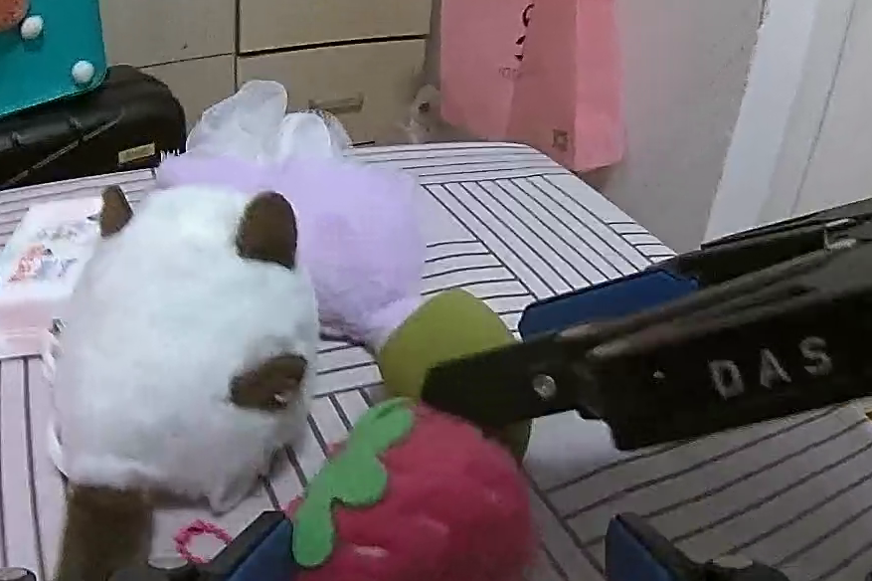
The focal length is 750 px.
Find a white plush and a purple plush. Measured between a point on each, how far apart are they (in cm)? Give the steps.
White plush: pixel (166, 316), depth ≈ 16.1 cm
Purple plush: pixel (360, 244), depth ≈ 24.6 cm
Gap across the image ≈ 4.5 cm
Depth gap = 24.6 - 16.1 = 8.5 cm
Distance = sqrt(gap across the image^2 + depth gap^2) = sqrt(4.5^2 + 8.5^2) = 9.6 cm
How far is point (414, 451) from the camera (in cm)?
15.2
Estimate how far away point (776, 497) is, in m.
0.214
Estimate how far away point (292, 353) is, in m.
0.176
